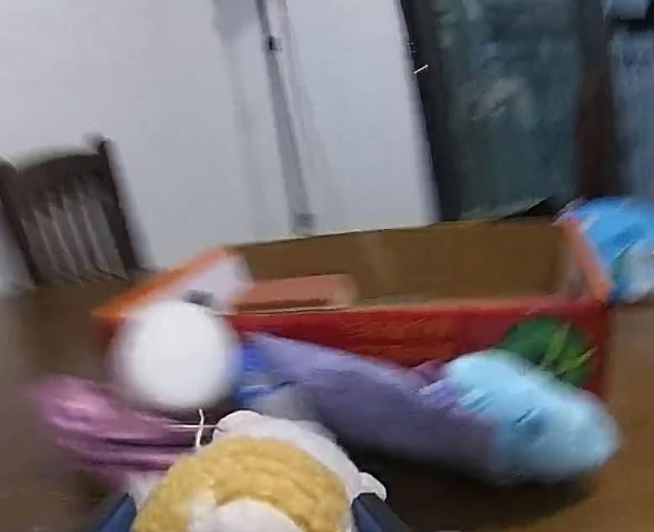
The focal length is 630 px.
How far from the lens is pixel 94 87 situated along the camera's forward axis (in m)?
1.375

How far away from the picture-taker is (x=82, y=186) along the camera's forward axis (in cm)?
124.7

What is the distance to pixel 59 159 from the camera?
1.176m

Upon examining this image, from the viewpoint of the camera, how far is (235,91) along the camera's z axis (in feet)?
6.847

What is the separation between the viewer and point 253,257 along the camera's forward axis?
615 millimetres

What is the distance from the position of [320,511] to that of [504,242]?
0.455 metres

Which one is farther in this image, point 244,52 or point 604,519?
point 244,52

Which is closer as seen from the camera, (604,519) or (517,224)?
(604,519)

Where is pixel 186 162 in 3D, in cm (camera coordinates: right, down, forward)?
(-39.7, -30.5, 177.4)

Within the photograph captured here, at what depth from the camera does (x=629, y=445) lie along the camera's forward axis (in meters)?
0.301

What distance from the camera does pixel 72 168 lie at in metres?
1.222

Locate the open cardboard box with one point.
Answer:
(413, 288)

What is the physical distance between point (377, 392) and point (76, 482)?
19.8 cm

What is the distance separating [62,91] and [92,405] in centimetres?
112.8

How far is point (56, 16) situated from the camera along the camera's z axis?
1.248 meters

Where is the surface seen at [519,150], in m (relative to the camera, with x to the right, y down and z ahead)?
(0.673, -0.412, 2.101)

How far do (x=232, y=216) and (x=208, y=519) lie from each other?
194.8 cm

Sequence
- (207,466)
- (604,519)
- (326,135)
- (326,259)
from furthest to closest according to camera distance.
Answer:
1. (326,135)
2. (326,259)
3. (604,519)
4. (207,466)
